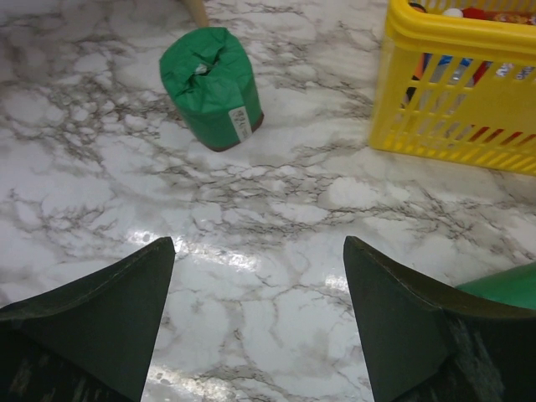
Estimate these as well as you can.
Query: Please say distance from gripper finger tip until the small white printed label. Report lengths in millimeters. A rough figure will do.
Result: approximately 270mm
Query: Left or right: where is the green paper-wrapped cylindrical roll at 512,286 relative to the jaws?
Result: right
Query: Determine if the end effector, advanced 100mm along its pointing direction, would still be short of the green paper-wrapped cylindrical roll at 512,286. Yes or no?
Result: no
